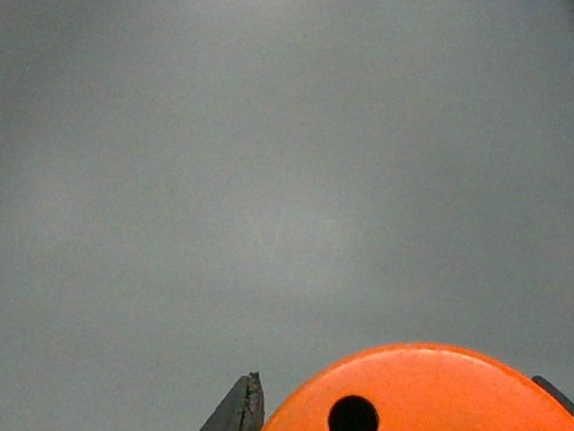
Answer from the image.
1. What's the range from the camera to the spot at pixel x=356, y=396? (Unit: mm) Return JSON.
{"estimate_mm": 67}
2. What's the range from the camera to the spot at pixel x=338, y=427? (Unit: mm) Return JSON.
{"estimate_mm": 68}
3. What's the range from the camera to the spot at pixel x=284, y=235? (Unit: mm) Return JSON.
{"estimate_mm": 1359}
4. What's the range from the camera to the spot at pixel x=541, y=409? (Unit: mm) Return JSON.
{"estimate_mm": 68}
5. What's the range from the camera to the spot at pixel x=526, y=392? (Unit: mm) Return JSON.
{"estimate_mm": 67}
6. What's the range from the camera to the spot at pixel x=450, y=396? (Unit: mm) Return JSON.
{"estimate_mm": 66}
